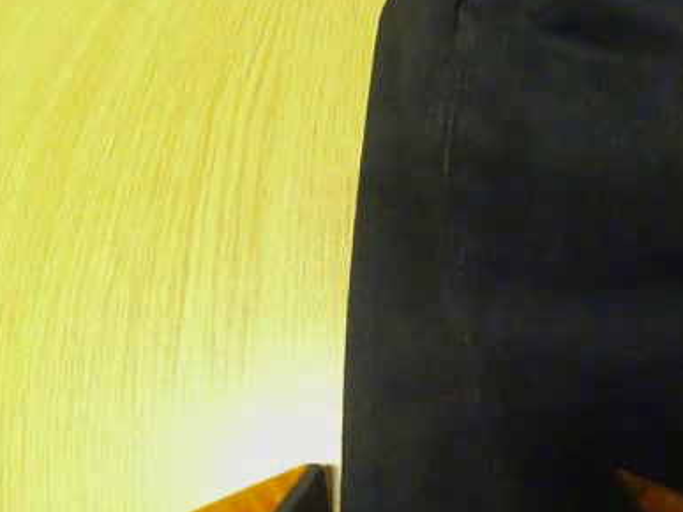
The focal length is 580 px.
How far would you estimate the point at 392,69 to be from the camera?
0.618 feet

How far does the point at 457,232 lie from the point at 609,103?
0.246 ft

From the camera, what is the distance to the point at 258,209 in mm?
177

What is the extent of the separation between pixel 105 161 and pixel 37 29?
142 millimetres

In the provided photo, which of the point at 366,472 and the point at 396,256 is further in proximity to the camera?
the point at 396,256

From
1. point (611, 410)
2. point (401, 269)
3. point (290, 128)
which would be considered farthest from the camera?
point (290, 128)

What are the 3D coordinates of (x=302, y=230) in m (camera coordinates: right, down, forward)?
(-0.012, -0.009, 0.171)

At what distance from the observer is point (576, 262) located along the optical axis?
0.148 meters

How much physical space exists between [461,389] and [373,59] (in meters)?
0.138

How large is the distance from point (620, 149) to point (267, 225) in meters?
0.114

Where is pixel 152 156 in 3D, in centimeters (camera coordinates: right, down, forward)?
(-7.1, -4.0, 19.5)

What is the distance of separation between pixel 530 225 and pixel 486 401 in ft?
0.194

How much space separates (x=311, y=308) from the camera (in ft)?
0.523

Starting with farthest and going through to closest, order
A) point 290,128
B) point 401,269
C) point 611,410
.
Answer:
point 290,128 > point 401,269 > point 611,410

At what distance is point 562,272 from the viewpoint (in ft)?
0.486

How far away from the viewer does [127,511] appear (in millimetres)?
142

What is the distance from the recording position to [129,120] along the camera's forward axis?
20.6 cm

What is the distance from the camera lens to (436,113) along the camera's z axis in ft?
0.579

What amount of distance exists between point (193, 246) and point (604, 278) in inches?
4.93

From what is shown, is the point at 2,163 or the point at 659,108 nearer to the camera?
the point at 659,108

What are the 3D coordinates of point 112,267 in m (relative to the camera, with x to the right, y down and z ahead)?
(-0.078, 0.004, 0.178)

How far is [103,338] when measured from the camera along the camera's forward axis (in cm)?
16.7

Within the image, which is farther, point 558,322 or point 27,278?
point 27,278
